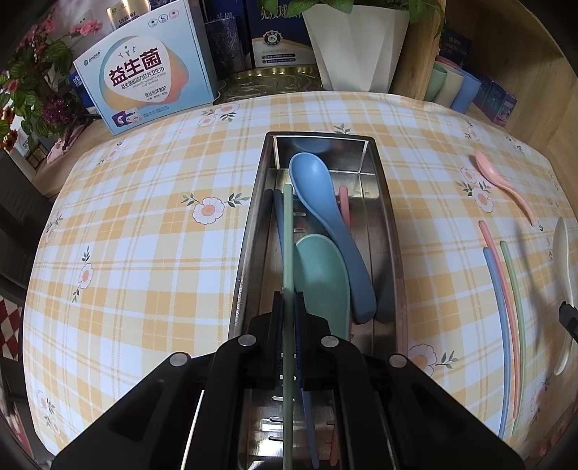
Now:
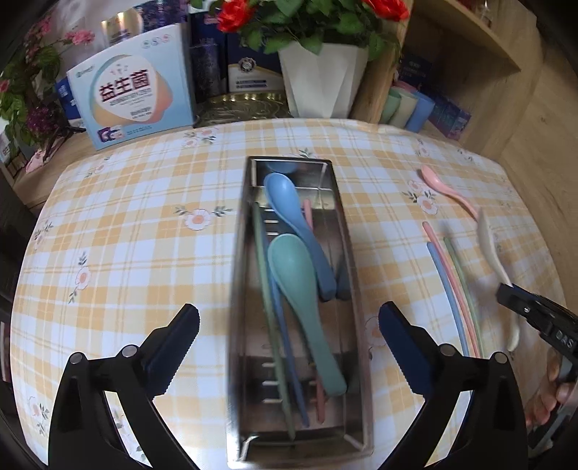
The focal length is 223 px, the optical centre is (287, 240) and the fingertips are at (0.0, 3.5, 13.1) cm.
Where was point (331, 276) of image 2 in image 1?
[370, 290]
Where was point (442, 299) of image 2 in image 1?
[494, 320]
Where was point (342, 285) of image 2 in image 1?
[383, 303]
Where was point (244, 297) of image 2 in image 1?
[255, 312]
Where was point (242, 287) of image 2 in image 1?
[253, 300]
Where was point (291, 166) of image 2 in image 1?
[324, 144]
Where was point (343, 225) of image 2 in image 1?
[390, 219]
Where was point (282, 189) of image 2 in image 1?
[311, 173]
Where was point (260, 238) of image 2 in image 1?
[281, 236]
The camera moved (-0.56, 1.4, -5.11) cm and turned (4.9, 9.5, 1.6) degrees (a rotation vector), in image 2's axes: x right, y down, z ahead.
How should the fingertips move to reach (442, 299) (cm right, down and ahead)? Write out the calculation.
In image 1: (494, 320)
Lens distortion: too large to triangulate
Depth by eye ≈ 20.0 cm
Right of the camera ≈ 17.5 cm
Down from the camera ≈ 6.6 cm
Offset = (right, down, depth) - fingertips = (17.5, 6.6, 20.0) - (0.0, 3.5, 13.1) = (17.5, 3.1, 6.9) cm
Between the fingers? no
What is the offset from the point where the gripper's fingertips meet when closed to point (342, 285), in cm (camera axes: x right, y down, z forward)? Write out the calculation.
In image 1: (383, 303)
Lens distortion: too large to triangulate
Depth by eye ≈ 18.3 cm
Right of the camera ≈ 4.7 cm
Down from the camera ≈ 3.8 cm
Offset = (right, down, depth) - fingertips = (4.7, 3.8, 18.3) - (0.0, 3.5, 13.1) = (4.7, 0.3, 5.2) cm
Between the fingers? no
